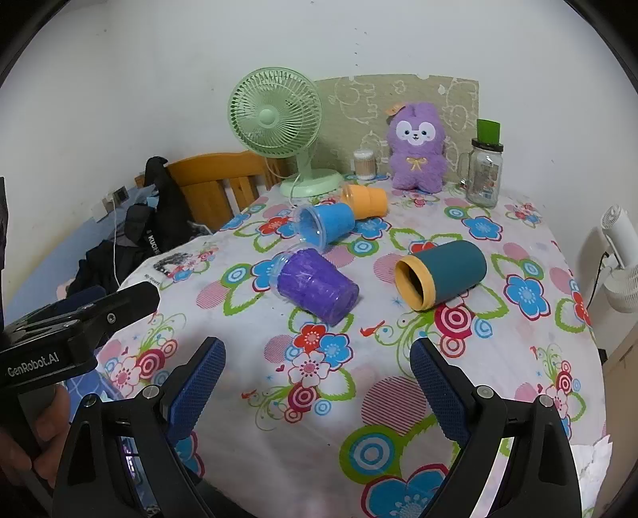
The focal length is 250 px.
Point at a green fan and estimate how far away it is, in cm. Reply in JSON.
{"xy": [276, 128], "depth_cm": 44.2}
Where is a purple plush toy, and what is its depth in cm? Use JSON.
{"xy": [416, 147], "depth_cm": 45.9}
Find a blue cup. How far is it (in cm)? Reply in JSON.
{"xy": [324, 225], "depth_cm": 35.2}
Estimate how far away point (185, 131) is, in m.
0.767
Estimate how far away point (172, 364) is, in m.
0.258
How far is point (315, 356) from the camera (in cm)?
24.7
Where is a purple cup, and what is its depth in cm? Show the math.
Pixel: (317, 285)
Edge pixels: (293, 304), (329, 261)
Size in the image = √((329 − 293)² + (304 − 261)²) = 56 px
True size ≈ 6.1 cm
Distance from the camera = focal length × true size / size in the image = 250 × 6.1 / 56 = 27.2 cm
